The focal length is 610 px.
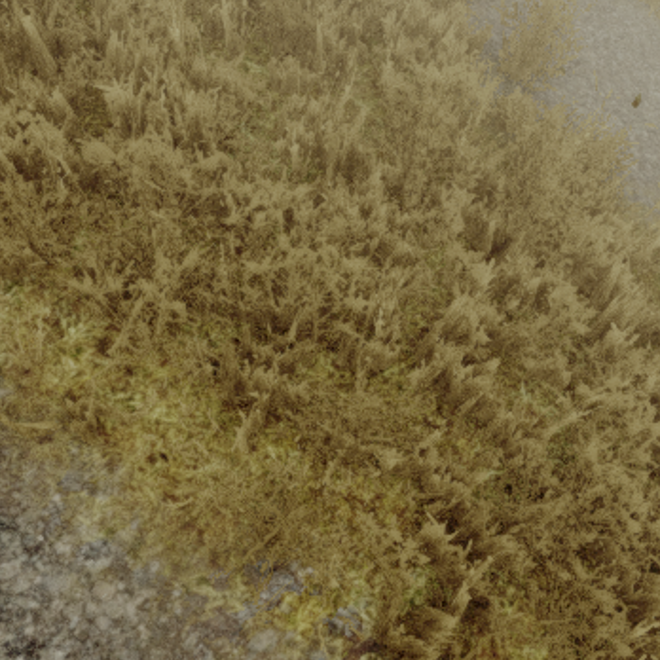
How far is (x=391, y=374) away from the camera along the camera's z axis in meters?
3.46

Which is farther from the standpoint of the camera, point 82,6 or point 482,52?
point 482,52

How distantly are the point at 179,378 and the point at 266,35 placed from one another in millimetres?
2859

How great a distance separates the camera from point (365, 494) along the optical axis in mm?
3051

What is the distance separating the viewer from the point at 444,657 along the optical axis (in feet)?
8.82

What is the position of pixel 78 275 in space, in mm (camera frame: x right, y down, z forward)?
(-1242, -252, 3405)

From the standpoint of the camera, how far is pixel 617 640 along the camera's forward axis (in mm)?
2451

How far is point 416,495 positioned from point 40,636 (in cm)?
170

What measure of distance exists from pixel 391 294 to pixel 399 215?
53cm

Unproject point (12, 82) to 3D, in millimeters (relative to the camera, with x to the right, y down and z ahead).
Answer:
(-1727, -1361, 3910)

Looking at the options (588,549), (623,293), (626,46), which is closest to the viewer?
(588,549)

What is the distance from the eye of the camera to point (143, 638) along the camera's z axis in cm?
255

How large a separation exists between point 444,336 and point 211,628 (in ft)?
5.92

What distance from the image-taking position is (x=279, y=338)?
324 centimetres

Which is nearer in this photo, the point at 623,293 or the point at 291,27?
the point at 623,293

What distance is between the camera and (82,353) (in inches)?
125

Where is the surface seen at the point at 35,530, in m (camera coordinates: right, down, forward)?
(-1.20, 0.85, 2.71)

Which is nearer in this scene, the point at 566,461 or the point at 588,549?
the point at 588,549

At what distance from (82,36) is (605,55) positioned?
4.73m

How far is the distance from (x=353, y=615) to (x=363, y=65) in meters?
3.99

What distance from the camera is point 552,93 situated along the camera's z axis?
535cm

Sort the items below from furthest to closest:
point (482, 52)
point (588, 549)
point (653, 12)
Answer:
1. point (653, 12)
2. point (482, 52)
3. point (588, 549)

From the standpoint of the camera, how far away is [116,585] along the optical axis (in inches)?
104
